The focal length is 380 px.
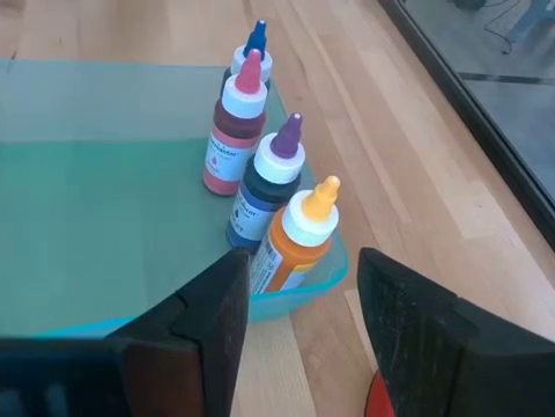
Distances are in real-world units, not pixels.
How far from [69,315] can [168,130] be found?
0.560 ft

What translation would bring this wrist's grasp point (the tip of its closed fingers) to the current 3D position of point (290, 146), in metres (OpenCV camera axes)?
(-0.001, -0.052, 0.097)

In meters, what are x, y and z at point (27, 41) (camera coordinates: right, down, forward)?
(-0.233, -0.155, 0.341)

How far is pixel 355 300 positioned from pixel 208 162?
0.15 meters

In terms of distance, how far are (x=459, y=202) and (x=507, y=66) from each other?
8.398ft

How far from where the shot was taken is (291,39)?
46.5cm

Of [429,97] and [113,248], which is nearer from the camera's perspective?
[113,248]

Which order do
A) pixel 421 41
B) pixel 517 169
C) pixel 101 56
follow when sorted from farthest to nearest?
pixel 421 41, pixel 517 169, pixel 101 56

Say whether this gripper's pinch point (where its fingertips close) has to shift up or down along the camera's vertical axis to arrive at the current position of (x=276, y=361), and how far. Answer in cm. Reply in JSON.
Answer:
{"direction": "down", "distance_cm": 8.0}

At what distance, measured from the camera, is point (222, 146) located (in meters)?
0.26

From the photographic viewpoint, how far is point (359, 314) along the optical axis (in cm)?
27.8

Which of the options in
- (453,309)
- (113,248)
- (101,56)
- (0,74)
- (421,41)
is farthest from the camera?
(421,41)

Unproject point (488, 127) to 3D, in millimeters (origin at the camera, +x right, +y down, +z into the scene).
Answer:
(245, -94, 442)

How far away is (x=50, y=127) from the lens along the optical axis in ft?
0.96

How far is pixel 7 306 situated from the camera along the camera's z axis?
21.5cm

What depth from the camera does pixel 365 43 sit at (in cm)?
51.1

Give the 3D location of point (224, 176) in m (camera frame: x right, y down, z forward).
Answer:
(-0.040, -0.024, 0.282)

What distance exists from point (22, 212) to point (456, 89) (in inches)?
19.08

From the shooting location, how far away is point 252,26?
459 mm

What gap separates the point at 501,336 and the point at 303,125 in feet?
1.10

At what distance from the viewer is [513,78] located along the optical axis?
7.682 ft

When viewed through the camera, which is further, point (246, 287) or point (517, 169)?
point (517, 169)

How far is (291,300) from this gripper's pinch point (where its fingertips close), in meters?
0.13

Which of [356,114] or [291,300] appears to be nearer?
[291,300]

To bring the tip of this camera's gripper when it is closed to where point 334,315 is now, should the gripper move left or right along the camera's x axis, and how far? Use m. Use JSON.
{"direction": "right", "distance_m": 0.033}

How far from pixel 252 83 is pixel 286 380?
18.6 cm

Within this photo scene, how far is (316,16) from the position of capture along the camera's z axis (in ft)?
1.69
